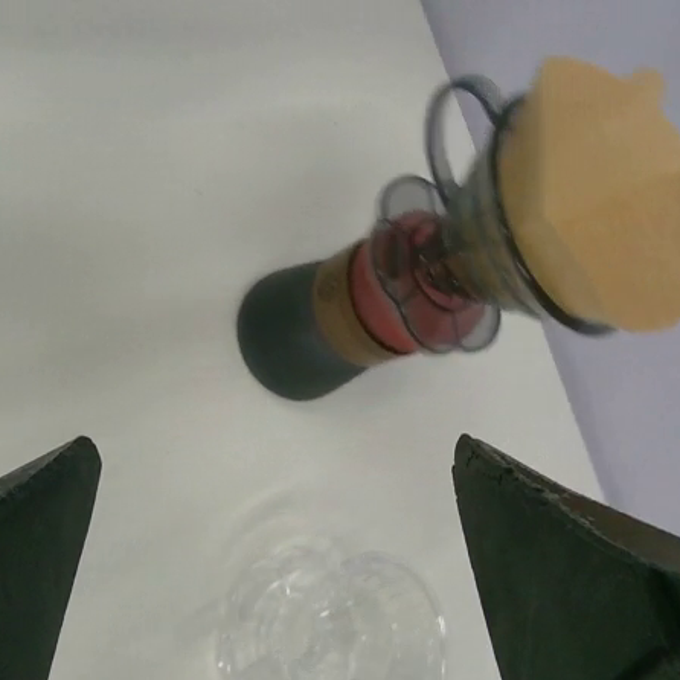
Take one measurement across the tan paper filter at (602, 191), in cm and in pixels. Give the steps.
Real size ≈ 11.2 cm
Opposite edges: (549, 58), (657, 329)
Size in pixels = √((657 − 549)² + (329 − 58)²) = 292 px
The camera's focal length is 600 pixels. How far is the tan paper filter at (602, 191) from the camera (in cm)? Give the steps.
Depth = focal length × real size / size in pixels = 600 × 11.2 / 292 = 23.0 cm
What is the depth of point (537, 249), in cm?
21.1
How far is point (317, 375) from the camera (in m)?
0.368
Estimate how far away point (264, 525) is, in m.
0.372
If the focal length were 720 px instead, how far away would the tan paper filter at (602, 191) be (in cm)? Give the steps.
Depth = focal length × real size / size in pixels = 720 × 11.2 / 292 = 27.6 cm
